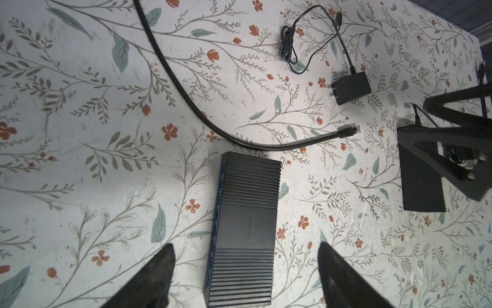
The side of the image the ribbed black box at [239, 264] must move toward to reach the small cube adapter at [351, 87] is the right.
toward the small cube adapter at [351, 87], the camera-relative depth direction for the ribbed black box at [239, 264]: farther
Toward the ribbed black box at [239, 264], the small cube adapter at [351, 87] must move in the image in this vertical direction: down.
